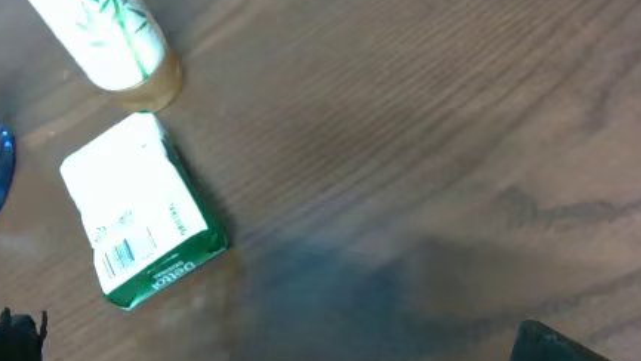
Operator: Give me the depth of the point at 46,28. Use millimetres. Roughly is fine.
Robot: 354
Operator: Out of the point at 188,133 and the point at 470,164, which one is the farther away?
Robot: point at 188,133
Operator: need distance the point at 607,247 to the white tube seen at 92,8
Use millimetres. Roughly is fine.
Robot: 249
